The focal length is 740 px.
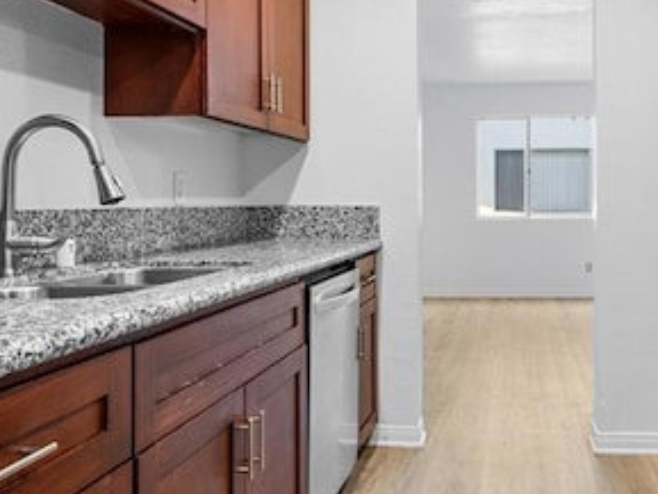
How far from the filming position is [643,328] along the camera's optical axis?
2.99m

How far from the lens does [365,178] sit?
10.8ft

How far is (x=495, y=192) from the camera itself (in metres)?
8.01

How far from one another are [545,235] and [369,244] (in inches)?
196

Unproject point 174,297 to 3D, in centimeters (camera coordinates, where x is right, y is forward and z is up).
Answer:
(-27, 141, -9)

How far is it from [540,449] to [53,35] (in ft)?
7.78

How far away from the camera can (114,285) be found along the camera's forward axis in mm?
2020

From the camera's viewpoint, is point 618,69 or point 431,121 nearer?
point 618,69

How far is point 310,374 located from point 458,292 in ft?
18.7

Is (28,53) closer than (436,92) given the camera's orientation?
Yes

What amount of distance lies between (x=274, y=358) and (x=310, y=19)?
72.7 inches

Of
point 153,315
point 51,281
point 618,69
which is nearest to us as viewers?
point 153,315

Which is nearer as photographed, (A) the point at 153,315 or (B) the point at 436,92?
(A) the point at 153,315

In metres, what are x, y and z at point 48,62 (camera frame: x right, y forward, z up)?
(-0.74, 2.16, 0.51)

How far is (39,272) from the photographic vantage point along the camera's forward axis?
6.62 feet

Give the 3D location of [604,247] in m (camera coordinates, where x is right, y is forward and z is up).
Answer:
(1.18, 3.01, 0.00)

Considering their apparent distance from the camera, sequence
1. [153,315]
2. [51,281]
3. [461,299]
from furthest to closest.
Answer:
1. [461,299]
2. [51,281]
3. [153,315]

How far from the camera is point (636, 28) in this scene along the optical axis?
2.91 metres

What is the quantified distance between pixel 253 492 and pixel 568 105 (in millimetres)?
6505

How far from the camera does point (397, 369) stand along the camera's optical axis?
10.7 feet

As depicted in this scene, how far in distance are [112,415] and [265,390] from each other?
0.70 m

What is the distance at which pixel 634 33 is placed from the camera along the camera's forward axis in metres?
2.91

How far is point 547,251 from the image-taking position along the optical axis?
7534mm
